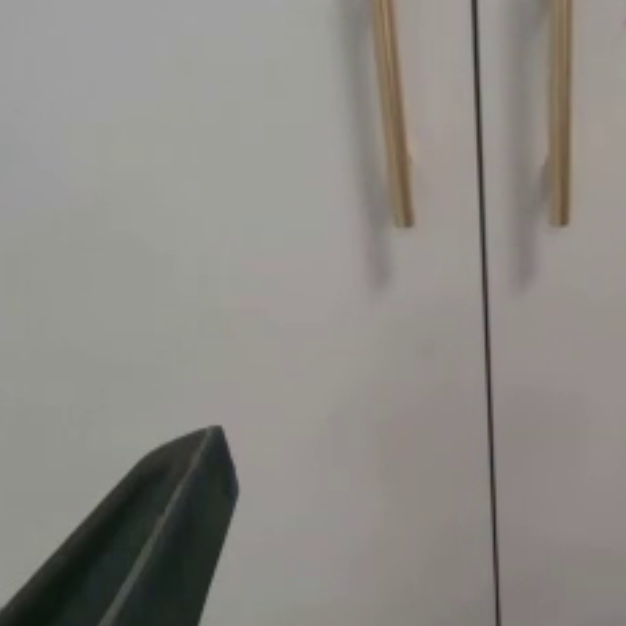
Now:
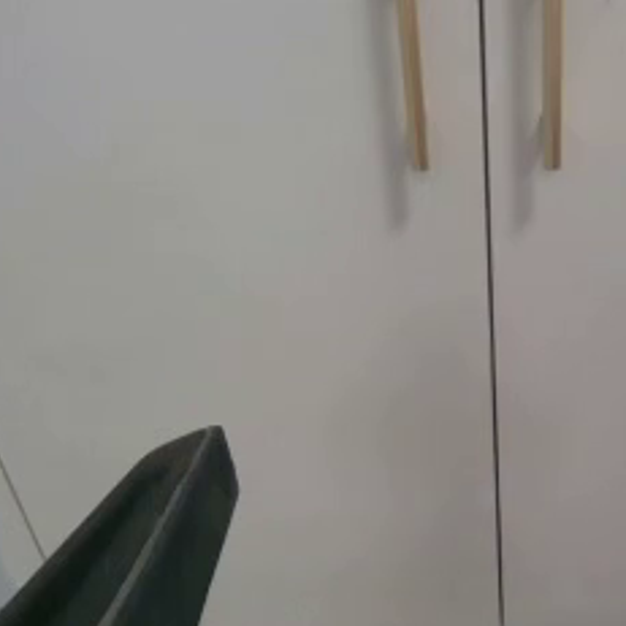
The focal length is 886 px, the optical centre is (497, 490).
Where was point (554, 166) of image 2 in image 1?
[561, 218]
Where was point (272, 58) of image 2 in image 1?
[226, 92]
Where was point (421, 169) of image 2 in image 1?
[404, 222]
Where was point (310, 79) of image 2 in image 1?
[272, 117]
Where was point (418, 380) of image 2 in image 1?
[405, 452]
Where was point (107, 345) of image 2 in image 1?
[48, 415]
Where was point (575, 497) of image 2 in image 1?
[584, 575]
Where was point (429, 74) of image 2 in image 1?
[414, 110]
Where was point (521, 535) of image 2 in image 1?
[523, 614]
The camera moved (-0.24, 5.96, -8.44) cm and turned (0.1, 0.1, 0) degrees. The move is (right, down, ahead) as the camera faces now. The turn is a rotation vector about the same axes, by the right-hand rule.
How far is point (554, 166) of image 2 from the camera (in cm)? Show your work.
Same point in image 1: (561, 218)
Lens distortion: small
Corrected for the turn = (561, 218) rotated by (-0.1, -0.1, 0) degrees = (559, 220)
Disparity in y = 220 - 166 = 54 px
Pixels from centre = 220 - 490 = -270 px
Depth = (focal length × move down - pixels from centre × move ahead) / disparity = (886 × 5.96 - (-270) × (-8.44)) / 54 = (5280.56 - 2278.8) / 54 = 3001.76 / 54 = 55.6 cm
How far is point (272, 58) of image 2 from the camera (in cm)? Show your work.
Same point in image 1: (226, 92)
Lens distortion: small
Corrected for the turn = (226, 92) rotated by (-0.1, -0.1, 0) degrees = (225, 94)
Disparity in x = 225 - 272 = -47 px
Pixels from centre = 225 - 497 = -272 px
Depth = (focal length × move right - pixels from centre × move ahead) / disparity = (886 × (-0.24) - (-272) × (-8.44)) / (-47) = (-212.64 - 2295.68) / (-47) = -2508.32 / (-47) = 53.4 cm
